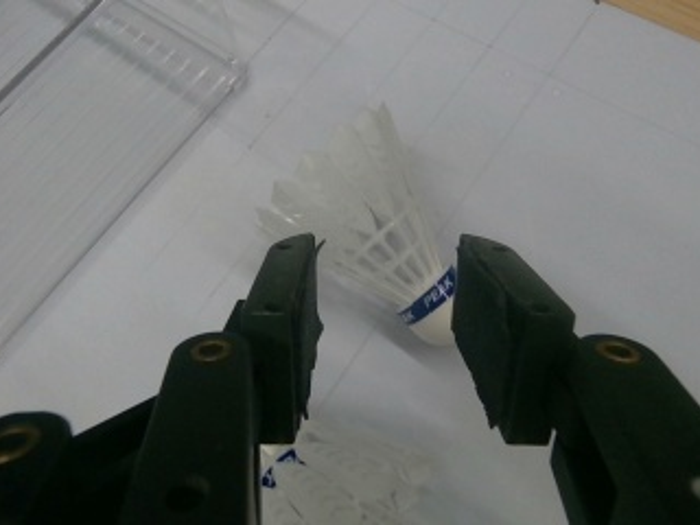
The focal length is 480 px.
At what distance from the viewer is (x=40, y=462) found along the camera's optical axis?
0.054 m

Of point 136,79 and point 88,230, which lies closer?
point 88,230

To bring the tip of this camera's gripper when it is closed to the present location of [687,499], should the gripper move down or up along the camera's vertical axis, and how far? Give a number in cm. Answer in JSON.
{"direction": "down", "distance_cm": 1.7}

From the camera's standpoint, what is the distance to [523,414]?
0.254 feet

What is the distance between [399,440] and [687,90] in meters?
0.191

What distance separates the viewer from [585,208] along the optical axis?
19.1 centimetres

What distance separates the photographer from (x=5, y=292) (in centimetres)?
19.6

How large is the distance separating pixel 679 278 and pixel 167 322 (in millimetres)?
198

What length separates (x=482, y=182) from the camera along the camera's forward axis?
197mm

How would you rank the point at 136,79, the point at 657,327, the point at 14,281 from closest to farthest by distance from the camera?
the point at 657,327 → the point at 14,281 → the point at 136,79

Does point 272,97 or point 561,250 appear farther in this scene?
point 272,97

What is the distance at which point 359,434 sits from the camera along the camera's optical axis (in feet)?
0.558

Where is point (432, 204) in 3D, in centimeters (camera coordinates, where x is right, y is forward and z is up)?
(3.4, 19.6, 2.4)

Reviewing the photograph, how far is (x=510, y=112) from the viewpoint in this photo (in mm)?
207

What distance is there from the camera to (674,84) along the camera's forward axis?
0.205 m

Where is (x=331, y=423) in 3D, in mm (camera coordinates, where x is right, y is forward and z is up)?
(-7, 172, -58)

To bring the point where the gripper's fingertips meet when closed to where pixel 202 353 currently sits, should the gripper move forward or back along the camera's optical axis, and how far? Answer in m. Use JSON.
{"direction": "back", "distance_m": 0.040}

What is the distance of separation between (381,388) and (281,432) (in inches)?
3.99

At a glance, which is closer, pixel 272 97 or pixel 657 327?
pixel 657 327

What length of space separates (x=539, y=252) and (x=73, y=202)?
0.650 ft

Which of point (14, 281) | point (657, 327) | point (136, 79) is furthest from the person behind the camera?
point (136, 79)

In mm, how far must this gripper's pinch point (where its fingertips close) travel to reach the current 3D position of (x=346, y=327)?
73

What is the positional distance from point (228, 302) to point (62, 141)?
0.115 metres

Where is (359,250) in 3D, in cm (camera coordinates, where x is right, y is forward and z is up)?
(0.3, 15.2, 0.4)

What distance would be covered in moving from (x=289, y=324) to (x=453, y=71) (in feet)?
0.588

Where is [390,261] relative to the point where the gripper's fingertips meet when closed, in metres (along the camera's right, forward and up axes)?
(0.004, 0.042, 0.007)

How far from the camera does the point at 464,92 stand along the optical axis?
0.211m
